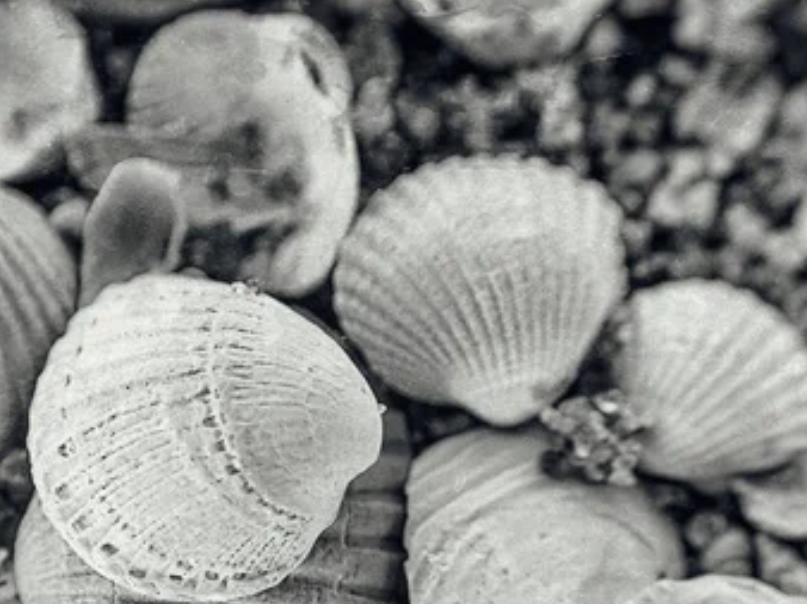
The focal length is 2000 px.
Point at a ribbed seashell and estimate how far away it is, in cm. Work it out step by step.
Pixel: (196, 438)
Opposite edges: (29, 440), (378, 433)
Span in the image = sqrt((378 - 29)^2 + (440 - 433)^2) = 349 px
Physical span: about 2.4 cm
Distance from the camera = focal length * physical span / span in the image = 2000 * 2.4 / 349 = 13.8 cm
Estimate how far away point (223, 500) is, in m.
0.135
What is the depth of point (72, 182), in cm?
15.9
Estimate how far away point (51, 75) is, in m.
0.157
